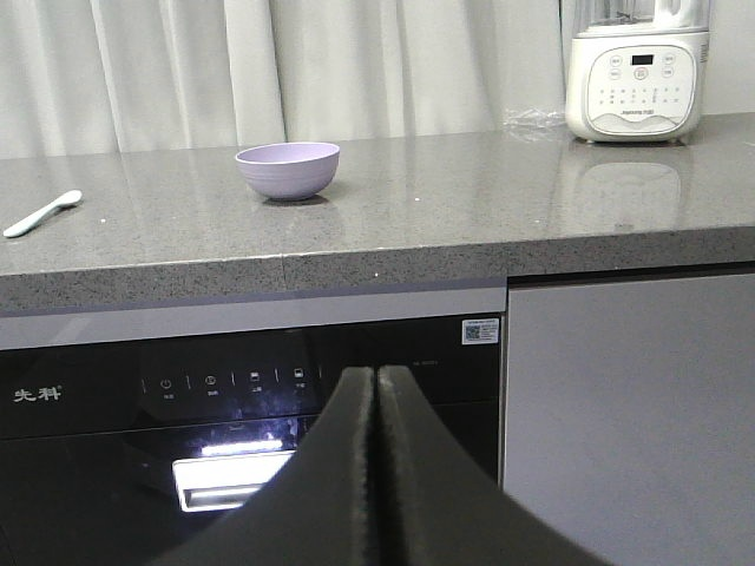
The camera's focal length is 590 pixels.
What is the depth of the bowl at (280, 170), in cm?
72.0
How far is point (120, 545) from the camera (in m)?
0.722
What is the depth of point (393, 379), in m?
0.114
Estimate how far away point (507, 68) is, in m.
1.159
